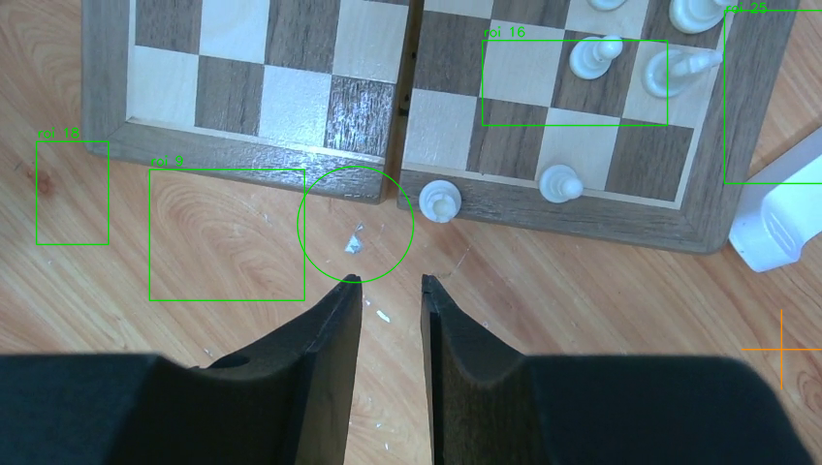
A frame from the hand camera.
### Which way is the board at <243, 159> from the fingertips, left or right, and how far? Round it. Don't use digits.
Left: seven centimetres

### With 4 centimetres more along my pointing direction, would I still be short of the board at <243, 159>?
Yes

